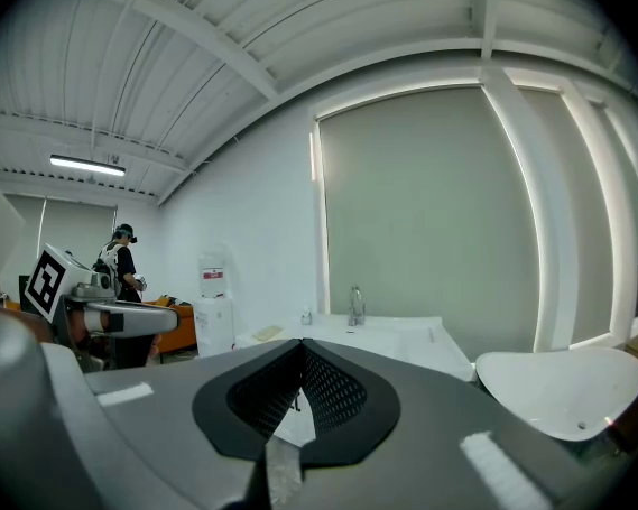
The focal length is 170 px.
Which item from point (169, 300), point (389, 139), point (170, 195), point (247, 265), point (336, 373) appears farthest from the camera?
point (170, 195)

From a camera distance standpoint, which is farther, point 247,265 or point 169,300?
point 169,300

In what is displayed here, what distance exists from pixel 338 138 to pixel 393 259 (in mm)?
1099

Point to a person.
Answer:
(125,262)

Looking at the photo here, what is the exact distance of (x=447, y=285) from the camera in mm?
921

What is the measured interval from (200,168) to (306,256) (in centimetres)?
242.1

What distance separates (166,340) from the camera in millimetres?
1416

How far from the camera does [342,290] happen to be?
121.9cm

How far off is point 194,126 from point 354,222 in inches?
87.78

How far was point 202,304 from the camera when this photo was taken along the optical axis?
4.427ft

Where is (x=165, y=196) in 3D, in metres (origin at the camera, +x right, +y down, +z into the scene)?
(-3.196, -1.259, 2.664)

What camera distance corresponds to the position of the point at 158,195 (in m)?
2.840

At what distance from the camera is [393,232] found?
1.091 meters

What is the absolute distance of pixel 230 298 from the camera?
1568 millimetres

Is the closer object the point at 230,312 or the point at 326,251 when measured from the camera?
the point at 326,251

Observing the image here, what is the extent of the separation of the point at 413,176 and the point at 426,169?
0.352 ft

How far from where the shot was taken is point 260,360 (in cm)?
7.1

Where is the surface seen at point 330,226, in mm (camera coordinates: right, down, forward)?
(87, -216, 1296)

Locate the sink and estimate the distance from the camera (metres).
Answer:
(384, 335), 0.845 metres
